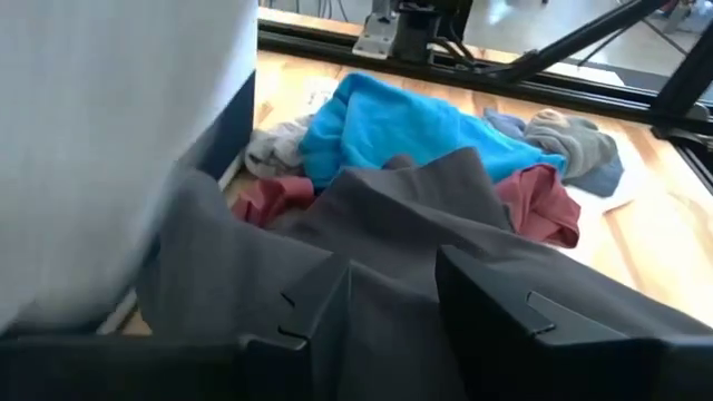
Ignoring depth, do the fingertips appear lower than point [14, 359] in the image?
No.
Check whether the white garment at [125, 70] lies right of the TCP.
no
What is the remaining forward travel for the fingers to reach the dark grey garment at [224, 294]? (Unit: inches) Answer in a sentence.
The fingertips would draw level with the dark grey garment at [224, 294] after a forward move of 1.2 in.
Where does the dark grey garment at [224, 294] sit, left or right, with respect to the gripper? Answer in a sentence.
With respect to the fingers, the dark grey garment at [224, 294] is located on the left.
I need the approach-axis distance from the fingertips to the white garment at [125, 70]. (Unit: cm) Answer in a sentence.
Moving straight along its axis, the tool tip reaches the level of the white garment at [125, 70] after 6.0 cm.
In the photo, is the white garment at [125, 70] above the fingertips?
Yes.
